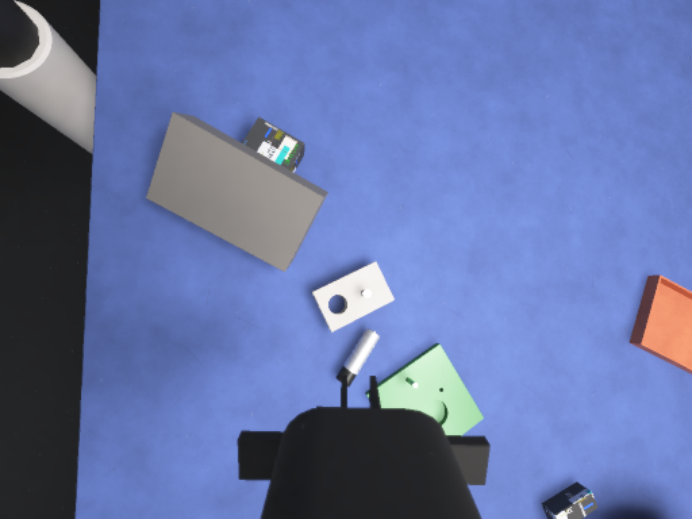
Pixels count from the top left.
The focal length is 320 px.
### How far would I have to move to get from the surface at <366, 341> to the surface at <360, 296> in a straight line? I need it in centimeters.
about 5.0cm

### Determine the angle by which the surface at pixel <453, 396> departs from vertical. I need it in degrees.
about 90°

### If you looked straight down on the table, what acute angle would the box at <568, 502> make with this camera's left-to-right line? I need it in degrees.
about 22°

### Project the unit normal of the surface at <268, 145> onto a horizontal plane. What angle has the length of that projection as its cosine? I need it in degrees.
about 90°

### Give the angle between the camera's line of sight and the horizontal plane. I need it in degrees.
about 79°

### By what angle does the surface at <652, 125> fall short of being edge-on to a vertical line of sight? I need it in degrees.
about 90°

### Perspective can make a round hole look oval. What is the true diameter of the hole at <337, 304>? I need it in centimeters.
about 2.2cm

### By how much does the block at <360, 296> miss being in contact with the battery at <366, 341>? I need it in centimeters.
about 1.6cm

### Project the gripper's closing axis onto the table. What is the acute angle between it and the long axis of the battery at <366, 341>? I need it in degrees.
about 58°

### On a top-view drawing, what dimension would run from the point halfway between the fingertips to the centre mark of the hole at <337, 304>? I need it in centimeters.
about 4.1cm

